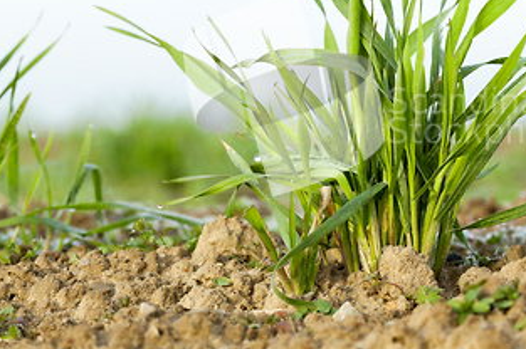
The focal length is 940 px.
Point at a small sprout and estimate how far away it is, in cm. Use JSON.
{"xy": [484, 302], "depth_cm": 28.1}
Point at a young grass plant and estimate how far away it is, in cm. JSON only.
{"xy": [385, 108], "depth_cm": 33.9}
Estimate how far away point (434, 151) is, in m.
0.344
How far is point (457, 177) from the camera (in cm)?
33.8
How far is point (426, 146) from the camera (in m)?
0.347
